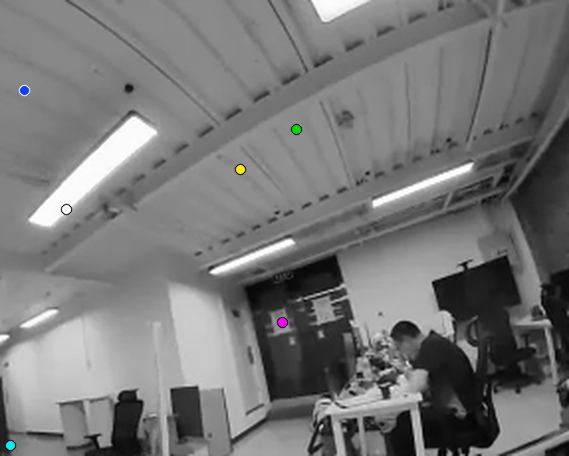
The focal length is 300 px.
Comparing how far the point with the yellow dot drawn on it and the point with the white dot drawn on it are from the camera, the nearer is the point with the white dot drawn on it.
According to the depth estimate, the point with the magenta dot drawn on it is 5.04 metres from the camera.
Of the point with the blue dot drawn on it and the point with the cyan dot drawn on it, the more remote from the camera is the point with the cyan dot drawn on it.
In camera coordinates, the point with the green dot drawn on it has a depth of 2.66 metres.
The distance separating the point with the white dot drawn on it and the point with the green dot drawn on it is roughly 1.93 metres.
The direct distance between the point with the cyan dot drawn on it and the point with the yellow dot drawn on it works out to 5.11 metres.
